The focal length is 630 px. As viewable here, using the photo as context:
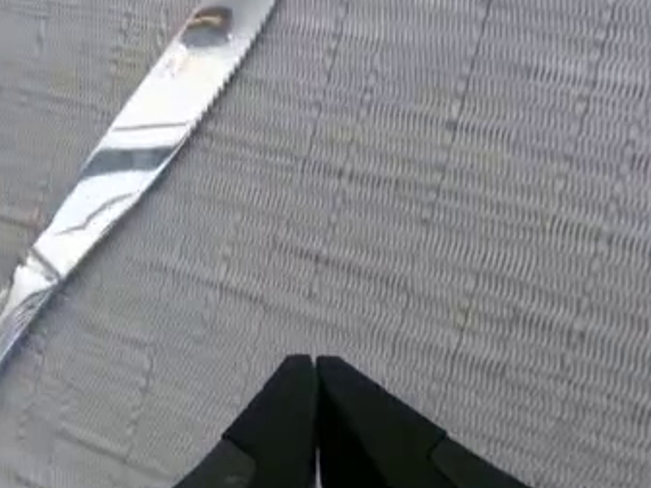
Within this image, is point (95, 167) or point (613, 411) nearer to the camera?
point (613, 411)

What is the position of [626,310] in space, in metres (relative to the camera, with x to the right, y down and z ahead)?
(0.059, 0.013, 0.130)

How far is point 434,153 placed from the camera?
0.461 ft

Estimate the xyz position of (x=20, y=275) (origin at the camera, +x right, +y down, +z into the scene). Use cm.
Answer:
(-8.1, 0.8, 15.9)

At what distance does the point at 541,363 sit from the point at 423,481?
2.97 inches

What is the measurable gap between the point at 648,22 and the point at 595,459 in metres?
0.088

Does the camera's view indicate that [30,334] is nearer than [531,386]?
No

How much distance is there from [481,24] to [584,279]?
0.058 m

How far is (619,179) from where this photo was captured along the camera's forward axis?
13.3 centimetres

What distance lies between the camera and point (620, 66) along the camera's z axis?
0.443 ft

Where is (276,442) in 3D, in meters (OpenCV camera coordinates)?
(-0.006, 0.023, 0.071)

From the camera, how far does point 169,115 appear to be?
0.154 metres

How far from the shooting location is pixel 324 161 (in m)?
0.145

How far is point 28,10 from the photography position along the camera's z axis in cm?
16.7

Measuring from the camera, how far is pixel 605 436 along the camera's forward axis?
128mm

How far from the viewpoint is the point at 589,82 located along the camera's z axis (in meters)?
0.136

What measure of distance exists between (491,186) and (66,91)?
0.357 ft

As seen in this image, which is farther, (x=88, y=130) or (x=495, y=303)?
(x=88, y=130)

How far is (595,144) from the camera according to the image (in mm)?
134

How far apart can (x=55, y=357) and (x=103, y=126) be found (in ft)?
0.198
